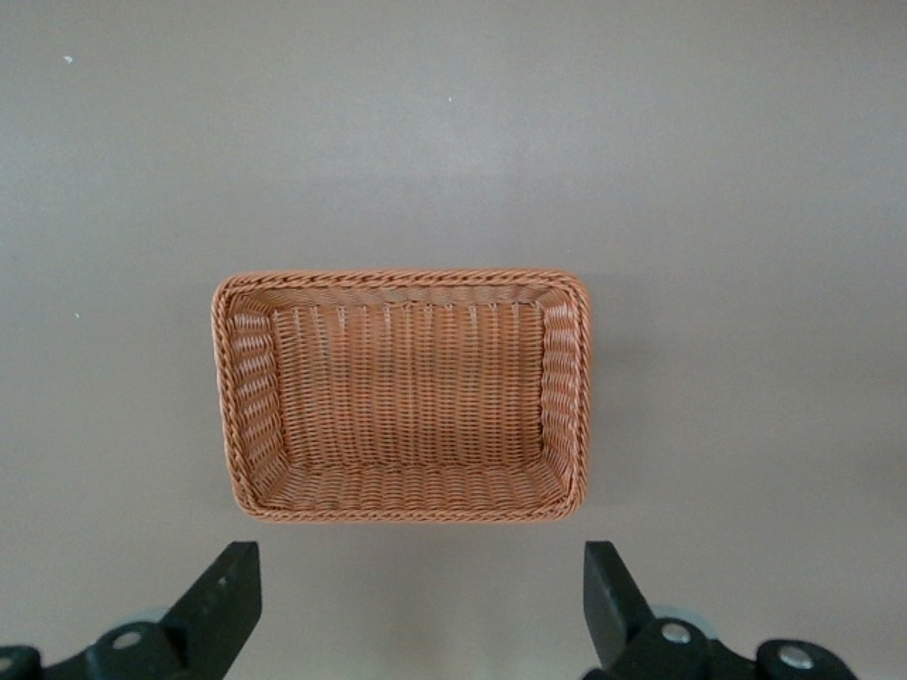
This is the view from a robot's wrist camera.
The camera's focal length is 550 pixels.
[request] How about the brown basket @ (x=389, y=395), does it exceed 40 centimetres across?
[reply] no
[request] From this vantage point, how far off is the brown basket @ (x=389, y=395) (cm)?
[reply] about 56.0 centimetres
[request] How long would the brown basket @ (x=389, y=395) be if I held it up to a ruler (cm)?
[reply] about 33.5 centimetres
